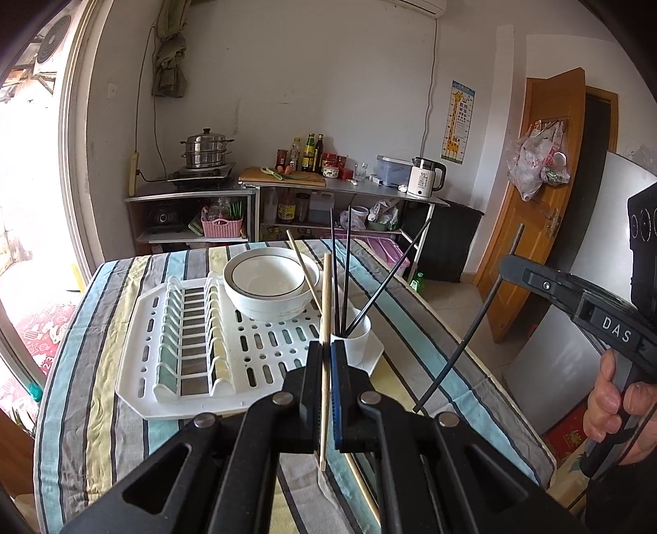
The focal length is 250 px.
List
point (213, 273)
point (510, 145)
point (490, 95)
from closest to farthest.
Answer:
point (213, 273) < point (510, 145) < point (490, 95)

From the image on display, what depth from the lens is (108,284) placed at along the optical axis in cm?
41.2

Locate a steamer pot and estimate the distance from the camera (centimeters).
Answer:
(205,154), 109.7 centimeters

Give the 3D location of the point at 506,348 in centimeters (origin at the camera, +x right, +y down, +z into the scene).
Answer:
(125.2, 45.3, 137.2)

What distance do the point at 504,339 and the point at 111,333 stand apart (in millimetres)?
2027

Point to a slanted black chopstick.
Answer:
(455,355)

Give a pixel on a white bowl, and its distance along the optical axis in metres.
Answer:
(269,288), 0.406 metres

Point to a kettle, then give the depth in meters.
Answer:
[425,183], 1.262 meters

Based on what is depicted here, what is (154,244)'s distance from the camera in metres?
1.30

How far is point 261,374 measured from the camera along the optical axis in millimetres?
314

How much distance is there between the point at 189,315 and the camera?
38.3 cm

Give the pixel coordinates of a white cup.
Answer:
[358, 343]

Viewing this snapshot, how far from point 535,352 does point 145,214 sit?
2247 mm

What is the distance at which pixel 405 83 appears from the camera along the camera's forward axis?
127.0cm

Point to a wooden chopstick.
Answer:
(327, 304)

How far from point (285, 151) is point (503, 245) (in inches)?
69.36

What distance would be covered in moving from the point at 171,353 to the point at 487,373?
512 millimetres

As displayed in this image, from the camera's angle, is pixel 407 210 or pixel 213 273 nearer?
pixel 213 273

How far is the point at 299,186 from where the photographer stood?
115.9 cm

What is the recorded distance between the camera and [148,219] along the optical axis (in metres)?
1.17

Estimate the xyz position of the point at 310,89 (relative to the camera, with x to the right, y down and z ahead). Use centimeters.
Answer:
(-9.0, -121.6, 125.0)

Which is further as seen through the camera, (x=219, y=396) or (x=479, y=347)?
(x=479, y=347)

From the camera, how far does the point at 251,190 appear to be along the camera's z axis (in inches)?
44.06
